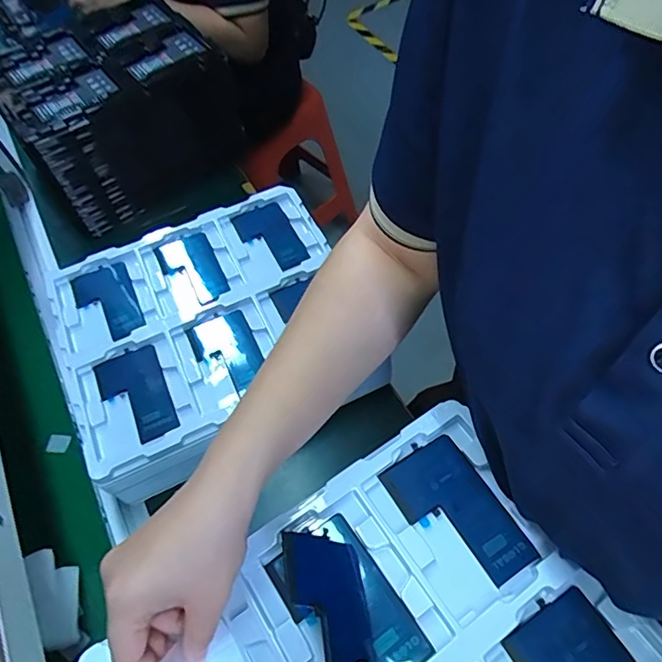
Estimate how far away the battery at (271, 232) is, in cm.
65.8
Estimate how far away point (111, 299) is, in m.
0.613
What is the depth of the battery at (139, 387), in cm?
54.7
